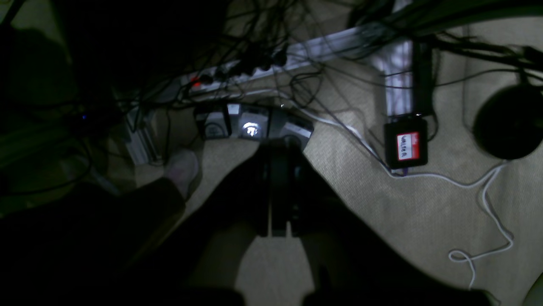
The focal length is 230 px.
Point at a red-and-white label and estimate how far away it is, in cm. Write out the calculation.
Position in the image: (408, 139)
Endpoints: (407, 133), (408, 159)
Apparent size = √((408 − 407)² + (159 − 133)²) = 26 px
Real size ≈ 7.0 cm
Distance = focal length × real size ÷ apparent size = 230 × 7.0 ÷ 26 = 61.9 cm
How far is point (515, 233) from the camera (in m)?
0.73
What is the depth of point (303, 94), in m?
0.68
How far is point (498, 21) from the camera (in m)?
0.56
